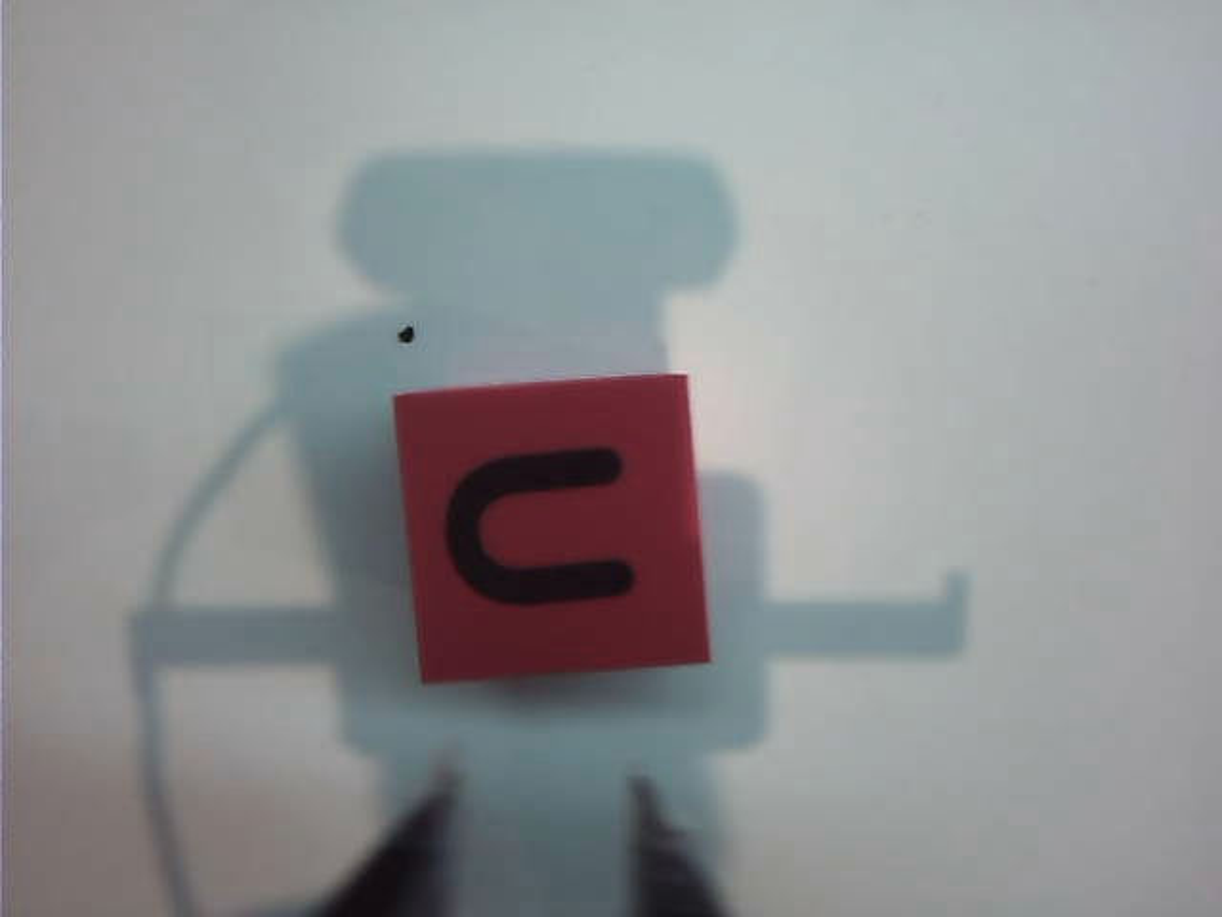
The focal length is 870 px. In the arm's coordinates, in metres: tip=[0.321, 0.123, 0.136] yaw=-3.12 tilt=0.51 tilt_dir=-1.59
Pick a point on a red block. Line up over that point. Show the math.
Red block: at (548, 491)
Going straight down, the gripper lands at: (567, 658)
Offset right in the picture ≈ -0.003 m
Offset up in the picture ≈ 0.029 m
Picture right, in the arm's axes = (cos(yaw), sin(yaw)) = (cos(-3.12), sin(-3.12)) = (-1.000, -0.022)
Picture up, in the arm's axes = (-sin(yaw), cos(yaw)) = (0.022, -1.000)
Move = offset right · picture right + offset up · picture up = -0.003 · (-1.000, -0.022) + 0.029 · (0.022, -1.000) = (0.004, -0.029) m
New position = tip + move = (0.321, 0.123) + (0.004, -0.029) = (0.325, 0.094) m
Distance to move = √(0.004² + (-0.029)²) = 0.029 m
Lined up before the move (within 0.02 m)? 0.029 ≥ 0.02, so no
